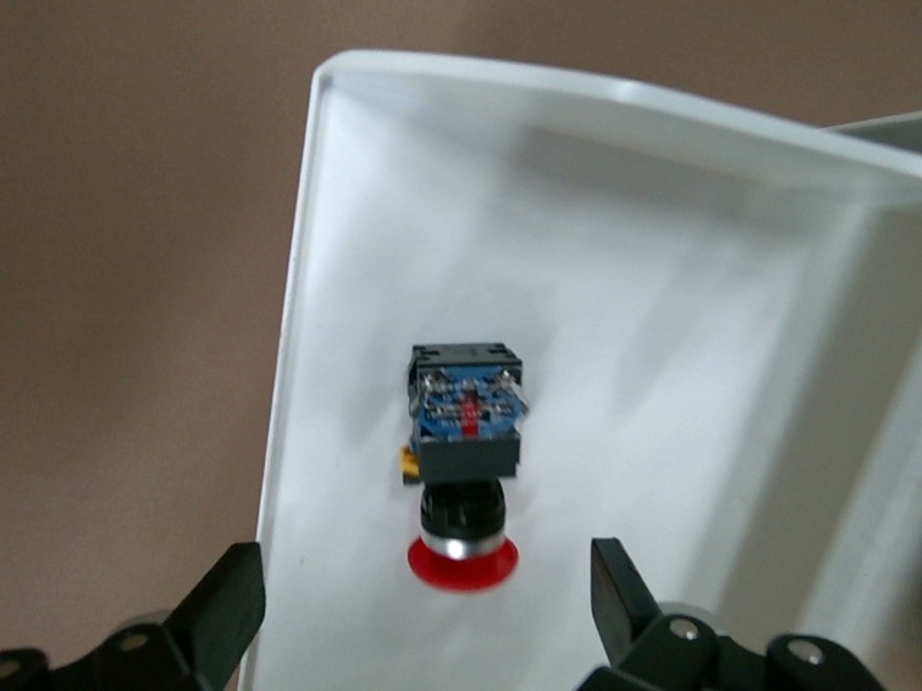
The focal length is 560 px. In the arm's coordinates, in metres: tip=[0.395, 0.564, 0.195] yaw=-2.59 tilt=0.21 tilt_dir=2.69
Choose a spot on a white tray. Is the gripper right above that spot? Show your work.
White tray: at (696, 267)
Going straight down, the gripper lands at: (422, 498)
Offset right in the picture ~ 0.110 m
Offset up in the picture ~ 0.072 m
Picture right, in the arm's axes = (cos(yaw), sin(yaw)) = (cos(-2.59), sin(-2.59)) = (-0.852, -0.524)
Picture up, in the arm's axes = (-sin(yaw), cos(yaw)) = (0.524, -0.852)
Move = offset right * picture right + offset up * picture up = 0.110 * (-0.852, -0.524) + 0.072 * (0.524, -0.852) = (-0.056, -0.119) m
Goal = tip + move = (0.395, 0.564) + (-0.056, -0.119) = (0.339, 0.445) m
Length of the move = sqrt((-0.056)**2 + (-0.119)**2) = 0.132 m
Lined up (within 0.02 m)? 0.132 >= 0.02, so no
